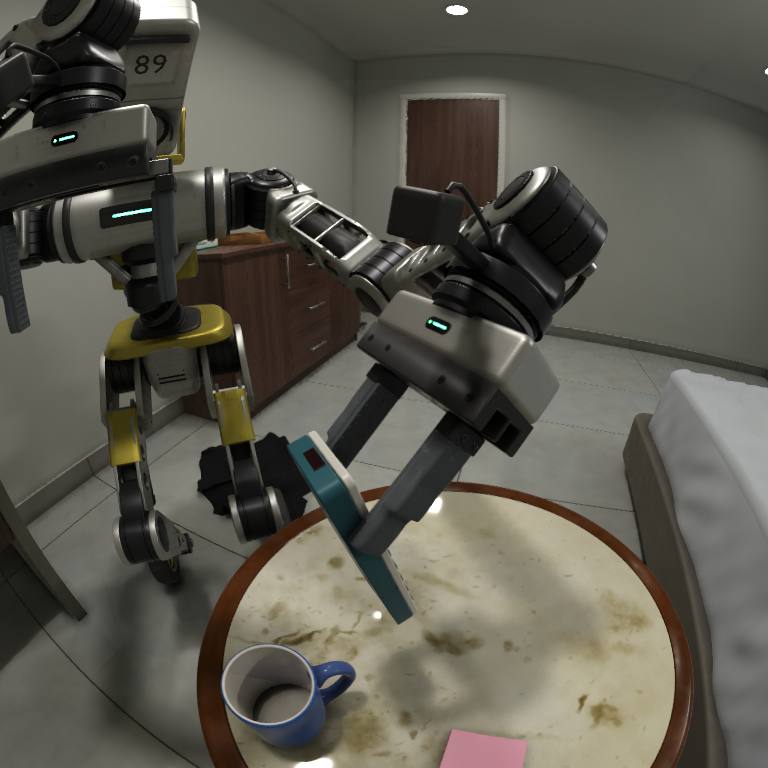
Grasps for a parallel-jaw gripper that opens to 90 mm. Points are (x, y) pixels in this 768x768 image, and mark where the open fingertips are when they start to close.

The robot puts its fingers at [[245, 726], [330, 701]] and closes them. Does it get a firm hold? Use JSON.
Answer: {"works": true}

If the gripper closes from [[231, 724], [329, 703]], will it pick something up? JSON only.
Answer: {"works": true}

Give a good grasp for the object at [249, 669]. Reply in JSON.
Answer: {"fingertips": [[249, 733], [326, 694]]}

